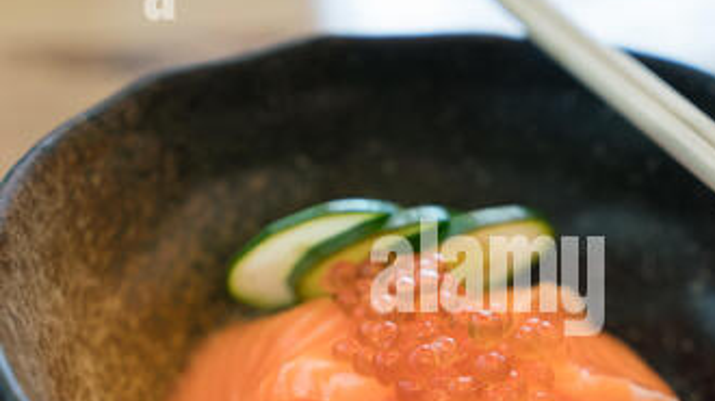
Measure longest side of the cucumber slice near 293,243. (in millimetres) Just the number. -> 31
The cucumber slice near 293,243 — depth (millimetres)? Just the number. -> 282
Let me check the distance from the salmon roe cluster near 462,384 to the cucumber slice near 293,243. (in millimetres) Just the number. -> 51
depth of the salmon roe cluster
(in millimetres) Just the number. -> 247
